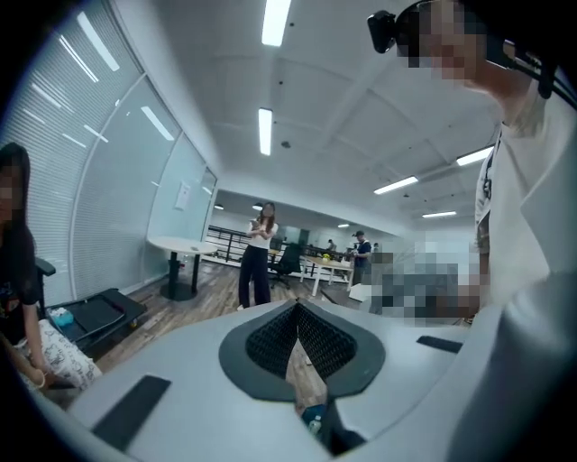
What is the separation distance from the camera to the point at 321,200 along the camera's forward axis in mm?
4499

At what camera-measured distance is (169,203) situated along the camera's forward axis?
1.828 metres

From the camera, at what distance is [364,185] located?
4.711 metres

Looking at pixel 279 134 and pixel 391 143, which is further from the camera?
pixel 279 134

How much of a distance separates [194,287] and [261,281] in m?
1.220

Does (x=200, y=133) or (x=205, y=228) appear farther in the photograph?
(x=205, y=228)

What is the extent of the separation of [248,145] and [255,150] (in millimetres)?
251

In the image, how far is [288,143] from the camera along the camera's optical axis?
8.101ft

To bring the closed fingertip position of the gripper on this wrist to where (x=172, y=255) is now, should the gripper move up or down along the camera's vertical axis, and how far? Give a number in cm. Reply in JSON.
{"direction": "down", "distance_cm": 27.9}

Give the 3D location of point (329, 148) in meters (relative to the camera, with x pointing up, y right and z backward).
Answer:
(2.363, 0.979, -3.482)

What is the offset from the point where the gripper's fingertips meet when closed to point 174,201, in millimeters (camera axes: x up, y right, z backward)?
(582, -2160, -1831)

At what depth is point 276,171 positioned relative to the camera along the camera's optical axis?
4160 mm

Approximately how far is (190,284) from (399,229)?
749.7cm

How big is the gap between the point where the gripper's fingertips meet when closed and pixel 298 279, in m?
4.284

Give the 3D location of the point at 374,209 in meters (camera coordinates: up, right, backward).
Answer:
(0.864, 3.192, -5.008)

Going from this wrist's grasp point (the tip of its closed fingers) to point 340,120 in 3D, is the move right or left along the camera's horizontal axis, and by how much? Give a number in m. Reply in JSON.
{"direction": "right", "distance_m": 1.003}

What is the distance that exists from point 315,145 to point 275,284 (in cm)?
392.4

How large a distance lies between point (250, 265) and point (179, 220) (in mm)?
1872

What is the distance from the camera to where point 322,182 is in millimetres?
4512

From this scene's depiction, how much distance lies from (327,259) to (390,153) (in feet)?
11.030

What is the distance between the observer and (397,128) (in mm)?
2123

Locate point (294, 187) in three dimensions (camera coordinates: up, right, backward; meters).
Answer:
(1.428, -0.023, -4.297)

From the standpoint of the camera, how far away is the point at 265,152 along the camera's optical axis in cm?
281.7

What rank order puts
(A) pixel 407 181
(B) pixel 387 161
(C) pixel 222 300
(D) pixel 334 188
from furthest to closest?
(D) pixel 334 188, (B) pixel 387 161, (A) pixel 407 181, (C) pixel 222 300

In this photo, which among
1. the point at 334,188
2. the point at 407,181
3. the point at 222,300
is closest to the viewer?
the point at 222,300

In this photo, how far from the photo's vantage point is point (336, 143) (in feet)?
10.645

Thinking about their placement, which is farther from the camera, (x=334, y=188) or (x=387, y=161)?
(x=334, y=188)
